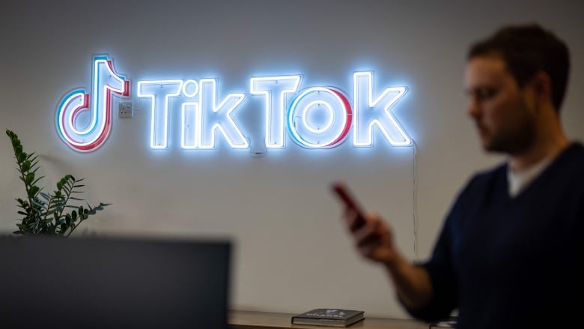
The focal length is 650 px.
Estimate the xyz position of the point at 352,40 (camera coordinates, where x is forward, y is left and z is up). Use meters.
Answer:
(4.19, -0.39, 0.80)

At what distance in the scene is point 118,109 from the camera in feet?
15.0

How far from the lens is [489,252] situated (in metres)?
1.55

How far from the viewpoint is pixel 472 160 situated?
3965 millimetres

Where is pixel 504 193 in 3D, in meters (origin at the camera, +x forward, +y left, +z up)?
(1.64, -0.54, -0.07)

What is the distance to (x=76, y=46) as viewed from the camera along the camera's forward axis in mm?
4770

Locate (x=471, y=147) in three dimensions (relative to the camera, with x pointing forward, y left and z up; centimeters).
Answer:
(396, -109, 10)

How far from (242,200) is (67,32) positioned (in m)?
1.87

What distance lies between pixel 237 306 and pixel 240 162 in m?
0.95

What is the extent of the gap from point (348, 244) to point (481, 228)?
2.51 metres

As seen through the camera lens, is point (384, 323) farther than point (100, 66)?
No

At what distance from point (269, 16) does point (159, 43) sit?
2.68 ft

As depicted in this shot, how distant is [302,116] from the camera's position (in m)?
4.18

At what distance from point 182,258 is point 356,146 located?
315 cm

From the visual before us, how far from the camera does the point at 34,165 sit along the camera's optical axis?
4691 mm

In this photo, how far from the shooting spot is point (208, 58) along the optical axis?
14.6ft

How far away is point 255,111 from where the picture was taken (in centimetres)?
431

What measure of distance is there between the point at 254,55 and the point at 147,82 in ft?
2.61

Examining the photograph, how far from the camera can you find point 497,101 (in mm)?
1585
